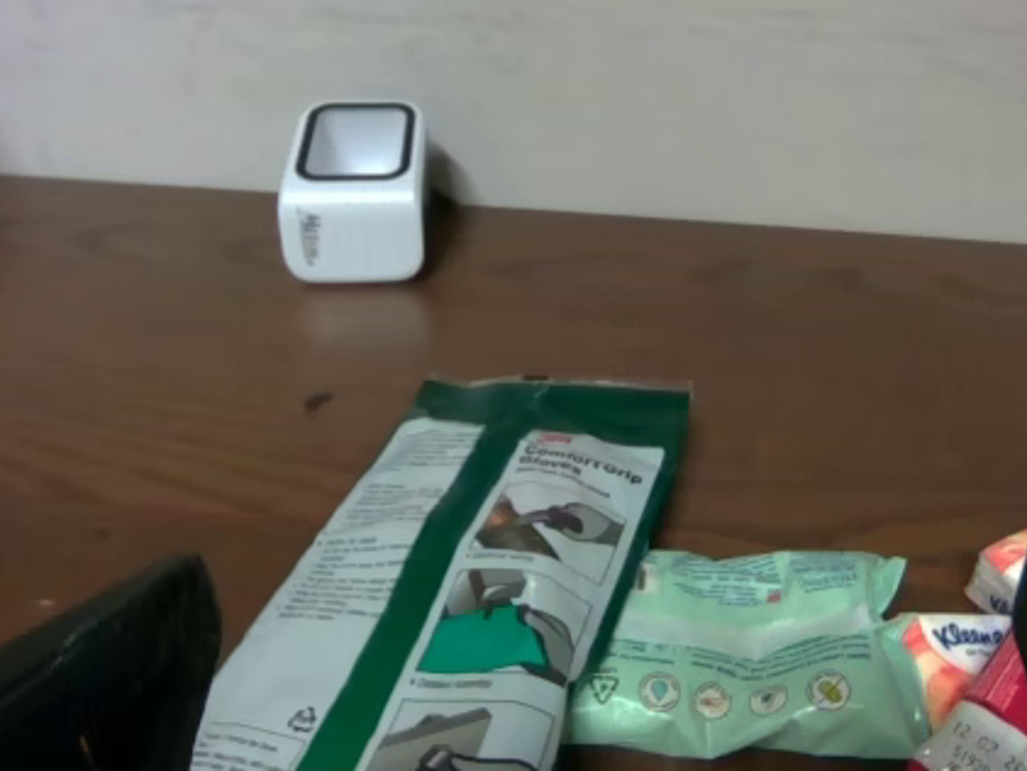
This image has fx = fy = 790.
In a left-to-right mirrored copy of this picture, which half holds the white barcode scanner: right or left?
Right.
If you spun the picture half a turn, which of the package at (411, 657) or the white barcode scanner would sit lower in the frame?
The white barcode scanner.
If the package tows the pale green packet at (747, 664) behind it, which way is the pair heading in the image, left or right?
Left.
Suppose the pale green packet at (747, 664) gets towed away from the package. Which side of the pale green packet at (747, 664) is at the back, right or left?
Left.
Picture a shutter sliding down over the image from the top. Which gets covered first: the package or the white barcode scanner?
The white barcode scanner.
